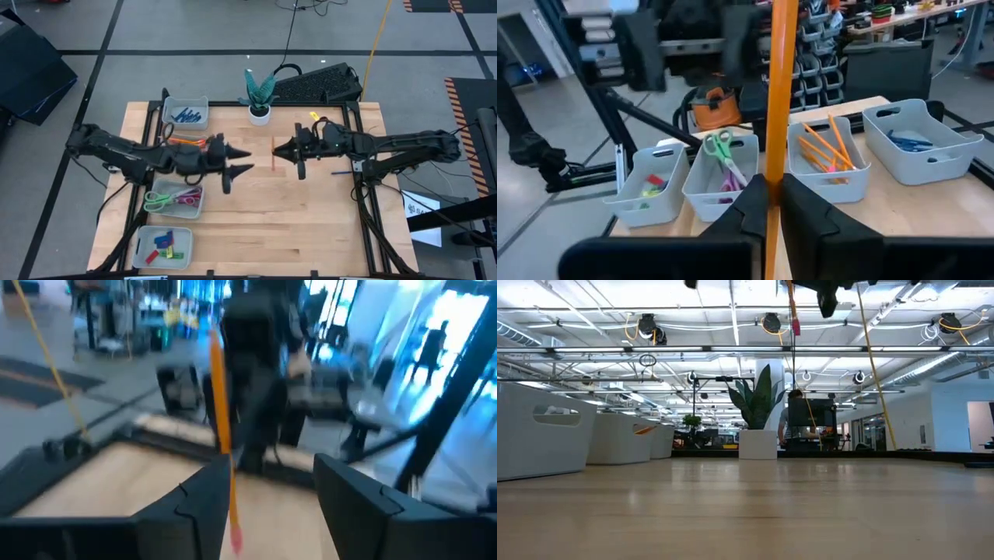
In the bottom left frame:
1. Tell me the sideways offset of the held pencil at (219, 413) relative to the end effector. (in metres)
left by 0.031 metres
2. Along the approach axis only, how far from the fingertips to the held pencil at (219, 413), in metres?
0.067 metres
